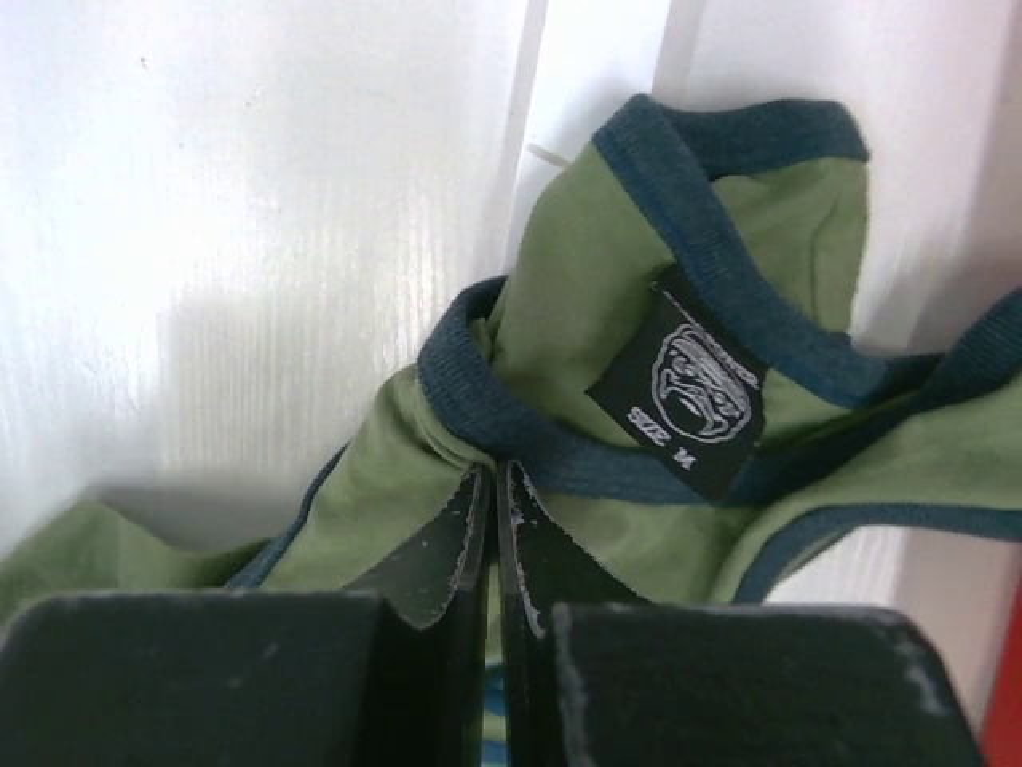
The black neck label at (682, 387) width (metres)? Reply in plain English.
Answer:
From the image, the width of the black neck label at (682, 387) is estimated at 0.039 m.
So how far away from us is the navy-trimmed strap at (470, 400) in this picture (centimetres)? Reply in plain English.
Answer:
The z-distance from the camera to the navy-trimmed strap at (470, 400) is 14.0 cm.
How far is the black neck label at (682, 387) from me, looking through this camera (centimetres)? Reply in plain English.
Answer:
The estimated depth of the black neck label at (682, 387) from the camera is 14.7 cm.
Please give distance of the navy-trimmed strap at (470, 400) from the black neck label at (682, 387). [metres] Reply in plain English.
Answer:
Between the navy-trimmed strap at (470, 400) and the black neck label at (682, 387), the distance is 0.050 m.
